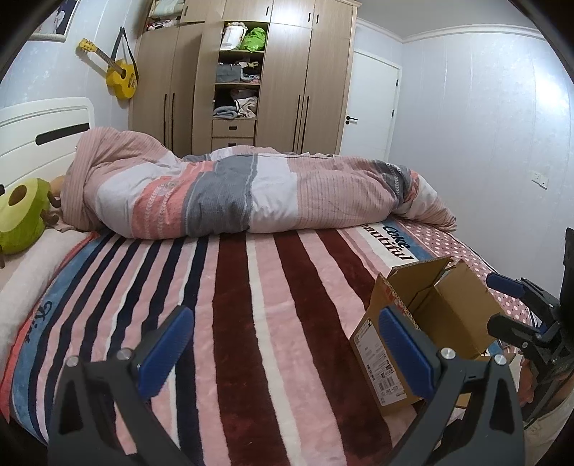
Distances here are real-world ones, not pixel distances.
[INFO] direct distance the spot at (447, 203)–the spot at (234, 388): 2426 millimetres.
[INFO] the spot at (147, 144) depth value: 777 millimetres.
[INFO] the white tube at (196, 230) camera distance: White tube not found.
